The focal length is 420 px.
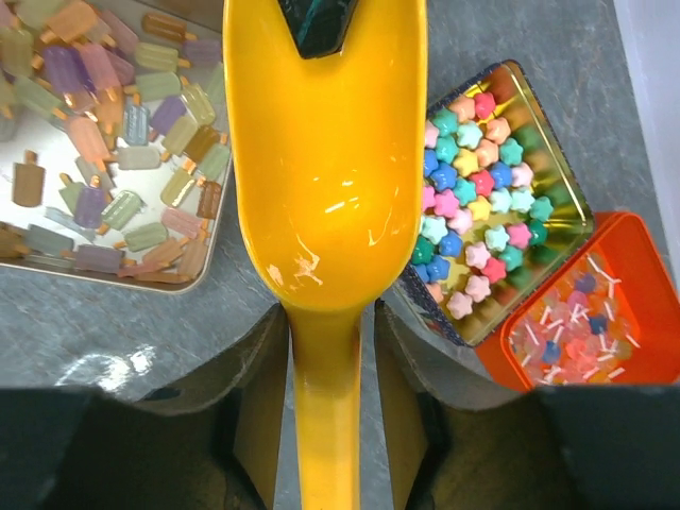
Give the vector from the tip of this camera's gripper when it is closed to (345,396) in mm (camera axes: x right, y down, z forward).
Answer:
(4, 25, -15)

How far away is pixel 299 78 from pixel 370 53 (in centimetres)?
2.4

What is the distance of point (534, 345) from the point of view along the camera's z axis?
395 mm

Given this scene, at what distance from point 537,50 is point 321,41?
1.172ft

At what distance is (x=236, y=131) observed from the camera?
0.125 metres

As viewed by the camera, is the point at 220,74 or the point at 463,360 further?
the point at 463,360

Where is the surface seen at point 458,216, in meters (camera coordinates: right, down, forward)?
(0.103, -0.034, 0.356)

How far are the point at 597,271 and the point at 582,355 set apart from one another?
0.288 ft

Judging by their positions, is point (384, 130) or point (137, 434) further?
point (384, 130)

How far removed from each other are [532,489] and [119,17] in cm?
34.3

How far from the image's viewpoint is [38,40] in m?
0.254

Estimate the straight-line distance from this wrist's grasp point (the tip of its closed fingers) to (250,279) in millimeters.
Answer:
180

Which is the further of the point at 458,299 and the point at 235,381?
the point at 458,299

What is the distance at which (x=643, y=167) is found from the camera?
45.3 cm

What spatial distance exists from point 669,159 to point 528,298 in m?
0.269

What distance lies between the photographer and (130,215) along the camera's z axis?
28.4 centimetres

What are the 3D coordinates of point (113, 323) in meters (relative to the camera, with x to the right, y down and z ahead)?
(-0.157, 0.047, 0.287)

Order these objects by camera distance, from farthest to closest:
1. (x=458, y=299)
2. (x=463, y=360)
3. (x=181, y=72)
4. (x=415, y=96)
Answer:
(x=463, y=360), (x=458, y=299), (x=181, y=72), (x=415, y=96)

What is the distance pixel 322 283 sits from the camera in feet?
0.410

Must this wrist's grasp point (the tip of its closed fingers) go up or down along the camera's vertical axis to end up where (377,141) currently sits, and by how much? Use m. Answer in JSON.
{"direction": "up", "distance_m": 0.058}

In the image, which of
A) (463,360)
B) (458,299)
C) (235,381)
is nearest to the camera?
(235,381)

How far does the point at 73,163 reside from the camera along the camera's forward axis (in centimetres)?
26.9

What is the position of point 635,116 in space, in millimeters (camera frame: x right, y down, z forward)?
(322, -152, 445)

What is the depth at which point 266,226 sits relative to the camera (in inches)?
5.03

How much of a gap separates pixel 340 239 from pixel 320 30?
6.3 cm

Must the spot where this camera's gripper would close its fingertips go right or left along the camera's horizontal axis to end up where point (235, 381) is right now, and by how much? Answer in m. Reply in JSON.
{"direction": "left", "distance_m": 0.019}

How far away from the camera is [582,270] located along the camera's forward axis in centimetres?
41.7
